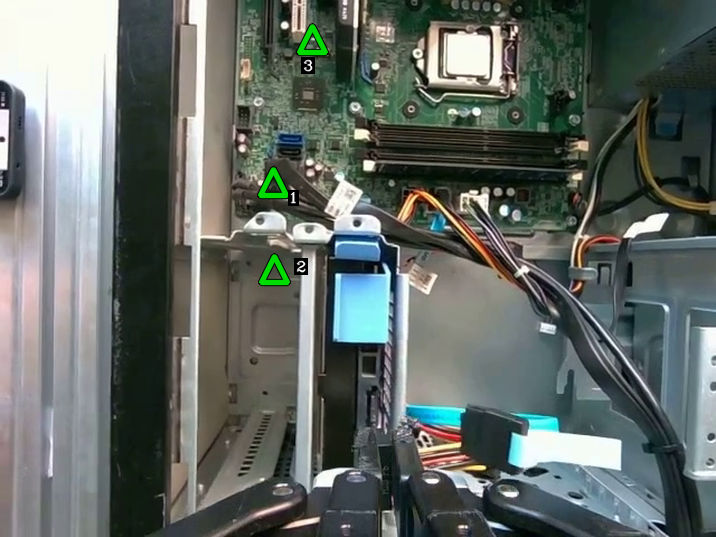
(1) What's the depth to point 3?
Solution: 11.8 inches
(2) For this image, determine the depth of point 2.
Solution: 12.5 inches
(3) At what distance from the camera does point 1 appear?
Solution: 11.5 inches
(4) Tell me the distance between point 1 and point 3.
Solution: 4.1 inches
